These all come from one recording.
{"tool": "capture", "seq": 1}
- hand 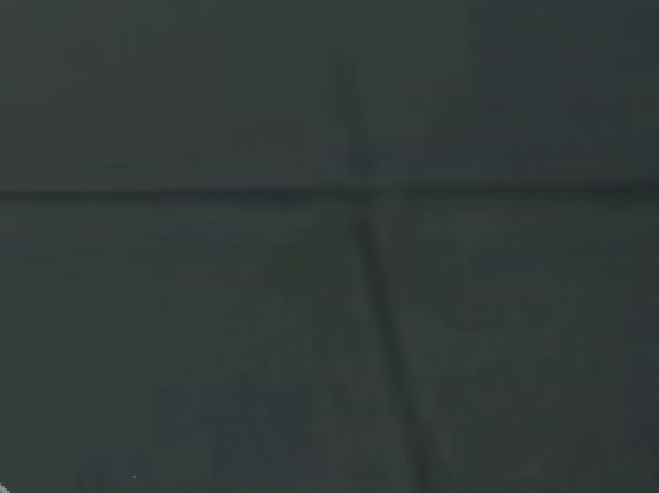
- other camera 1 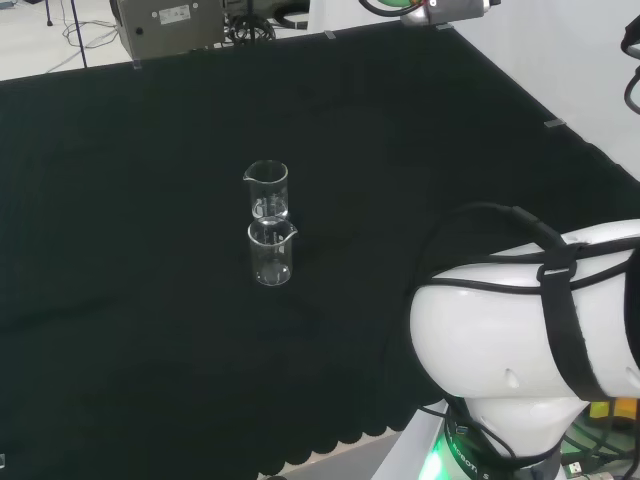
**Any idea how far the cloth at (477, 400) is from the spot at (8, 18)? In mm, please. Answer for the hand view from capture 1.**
About 403 mm apart.

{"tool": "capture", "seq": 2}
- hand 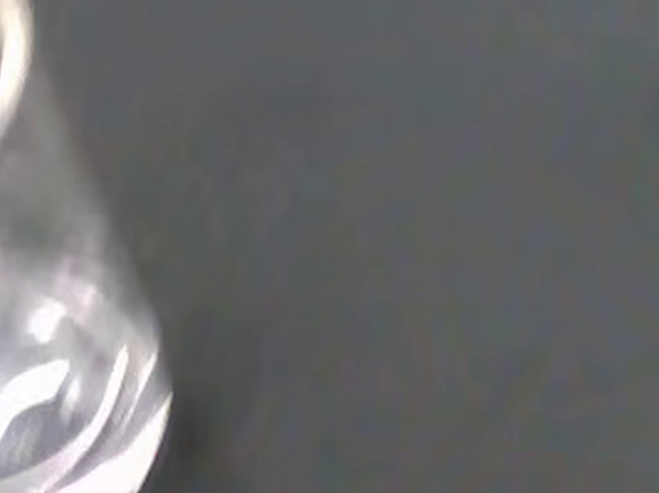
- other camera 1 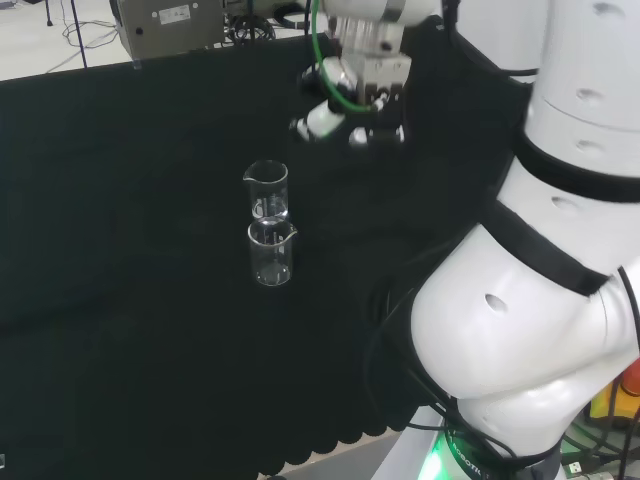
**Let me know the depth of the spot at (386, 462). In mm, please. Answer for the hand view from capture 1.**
Somewhere near 670 mm.

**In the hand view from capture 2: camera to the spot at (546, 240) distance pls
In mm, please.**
The depth is 298 mm.

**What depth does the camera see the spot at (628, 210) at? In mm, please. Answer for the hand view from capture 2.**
Depth: 301 mm.

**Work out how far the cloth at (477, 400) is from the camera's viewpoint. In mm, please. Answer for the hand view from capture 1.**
That's 705 mm.

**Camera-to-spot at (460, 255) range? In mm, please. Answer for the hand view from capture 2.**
I'd estimate 299 mm.

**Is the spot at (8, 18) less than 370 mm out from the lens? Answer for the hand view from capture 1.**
No

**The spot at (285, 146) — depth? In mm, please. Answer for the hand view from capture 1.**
Looks like 844 mm.

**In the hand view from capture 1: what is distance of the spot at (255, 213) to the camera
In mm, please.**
Approximately 796 mm.

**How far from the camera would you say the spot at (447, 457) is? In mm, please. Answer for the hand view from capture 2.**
Its depth is about 269 mm.

